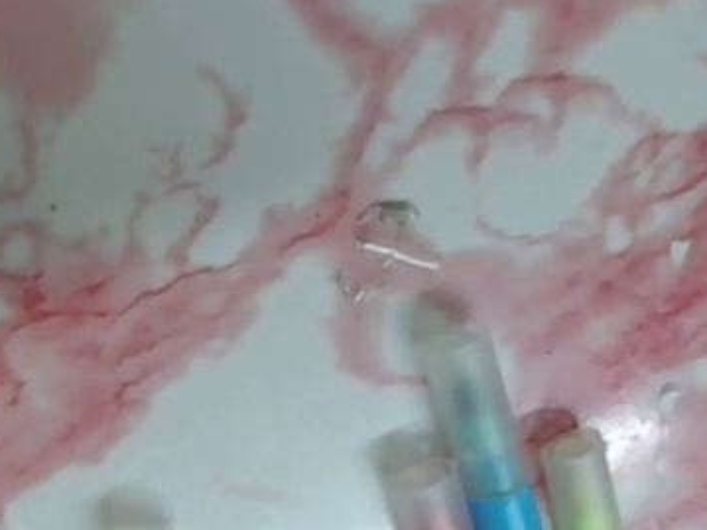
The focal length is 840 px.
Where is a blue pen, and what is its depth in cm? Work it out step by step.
Position in the image: (467, 395)
Edges: (467, 496), (528, 478)
Size in pixels = sqrt((528 - 467)**2 + (496 - 478)**2) = 64 px
Actual size ~ 1.3 cm
Distance = focal length * actual size / size in pixels = 840 * 1.3 / 64 = 17.1 cm
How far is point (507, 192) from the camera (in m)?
0.176
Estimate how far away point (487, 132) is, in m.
0.174
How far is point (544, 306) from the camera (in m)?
0.181
